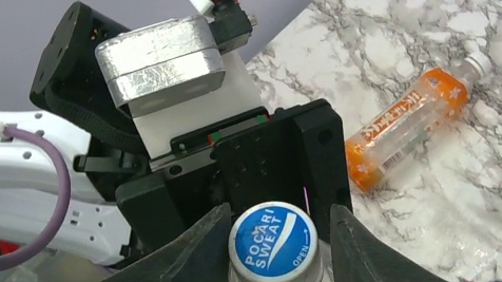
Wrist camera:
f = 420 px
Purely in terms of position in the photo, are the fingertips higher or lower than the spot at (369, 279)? In the photo, the fingertips appear higher than the spot at (369, 279).
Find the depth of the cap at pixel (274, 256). About 0.130 m from the camera.
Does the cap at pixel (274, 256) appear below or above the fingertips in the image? In the image, the cap at pixel (274, 256) is below the fingertips.
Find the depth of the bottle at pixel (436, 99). About 0.478 m from the camera.
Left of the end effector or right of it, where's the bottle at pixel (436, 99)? Right!
